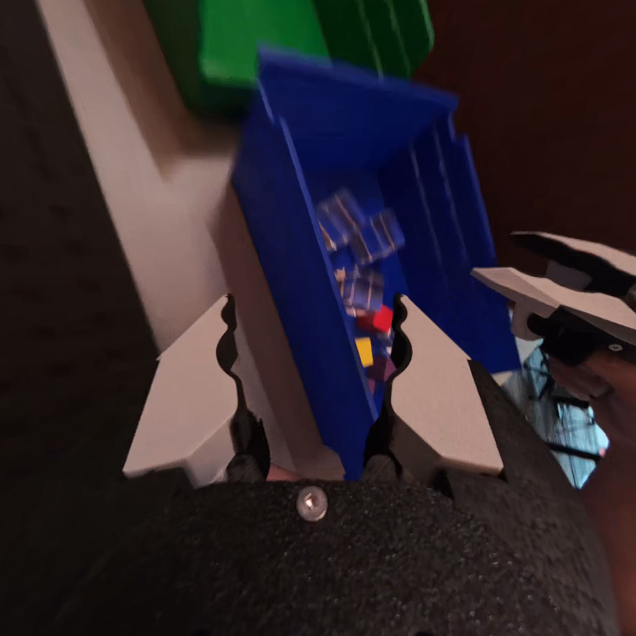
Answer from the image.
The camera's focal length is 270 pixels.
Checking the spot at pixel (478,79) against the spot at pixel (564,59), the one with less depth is the spot at pixel (564,59).
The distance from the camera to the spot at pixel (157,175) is 19.5 centimetres.
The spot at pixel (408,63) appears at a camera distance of 25.1 centimetres.
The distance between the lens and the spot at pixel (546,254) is 23.6 centimetres.
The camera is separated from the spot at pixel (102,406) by 15.0 centimetres.
